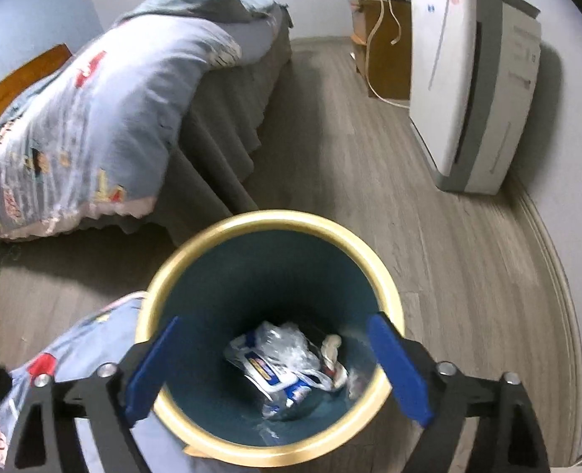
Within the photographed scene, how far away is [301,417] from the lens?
1.047 feet

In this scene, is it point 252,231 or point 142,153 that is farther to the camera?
point 252,231

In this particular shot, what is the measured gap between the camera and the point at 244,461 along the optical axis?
5.53 inches

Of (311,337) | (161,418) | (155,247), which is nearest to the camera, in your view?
(161,418)

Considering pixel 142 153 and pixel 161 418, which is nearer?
pixel 161 418

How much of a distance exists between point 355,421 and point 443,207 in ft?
2.044

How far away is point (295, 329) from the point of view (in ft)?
1.290

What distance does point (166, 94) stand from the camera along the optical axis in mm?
225

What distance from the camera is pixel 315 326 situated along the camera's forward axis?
1.336 feet

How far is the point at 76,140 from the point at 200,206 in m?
0.251

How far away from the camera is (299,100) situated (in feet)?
3.642

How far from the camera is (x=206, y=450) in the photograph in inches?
5.76

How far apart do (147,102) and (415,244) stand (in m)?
0.577

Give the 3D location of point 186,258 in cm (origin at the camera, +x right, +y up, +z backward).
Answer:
(-11.9, -2.5, -27.7)

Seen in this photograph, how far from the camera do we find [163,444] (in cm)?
16.8

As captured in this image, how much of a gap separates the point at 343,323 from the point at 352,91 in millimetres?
1161

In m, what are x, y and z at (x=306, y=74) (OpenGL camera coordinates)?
(0.111, 1.004, -1.371)
